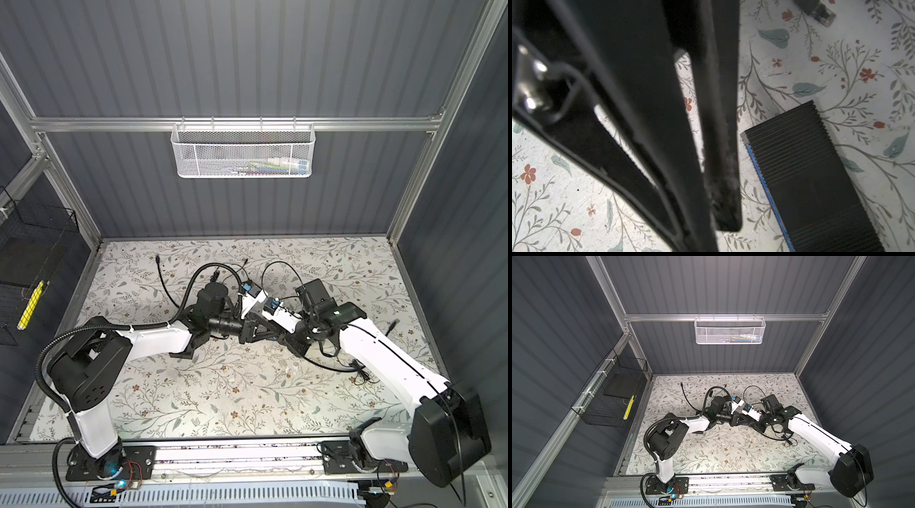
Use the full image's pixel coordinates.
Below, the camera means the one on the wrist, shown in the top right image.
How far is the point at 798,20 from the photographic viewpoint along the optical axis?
24.3 centimetres

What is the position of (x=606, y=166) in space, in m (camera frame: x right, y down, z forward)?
(-0.035, 0.012, 0.068)

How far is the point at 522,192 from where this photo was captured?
8.48 inches

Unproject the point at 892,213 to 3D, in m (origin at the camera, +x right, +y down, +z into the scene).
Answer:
(0.164, 0.076, 0.214)

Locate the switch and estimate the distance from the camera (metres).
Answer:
(815, 196), 0.190 metres

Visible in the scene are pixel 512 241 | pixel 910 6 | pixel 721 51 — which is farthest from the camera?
pixel 910 6

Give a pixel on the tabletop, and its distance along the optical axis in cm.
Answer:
[562,210], 21.3 cm

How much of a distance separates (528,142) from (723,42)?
26.6 cm

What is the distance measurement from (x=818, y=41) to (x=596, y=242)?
11.74 inches

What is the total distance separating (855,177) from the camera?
0.720 feet

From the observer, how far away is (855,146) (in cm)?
22.4

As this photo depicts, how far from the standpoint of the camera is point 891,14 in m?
0.243

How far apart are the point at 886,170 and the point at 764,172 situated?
0.397 feet

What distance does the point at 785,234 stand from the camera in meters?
0.196

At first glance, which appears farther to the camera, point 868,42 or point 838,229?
point 868,42

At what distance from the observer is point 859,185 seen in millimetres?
218

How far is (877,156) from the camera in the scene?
222mm

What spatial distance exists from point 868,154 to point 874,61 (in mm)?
87

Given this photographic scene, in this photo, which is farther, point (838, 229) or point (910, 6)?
point (910, 6)
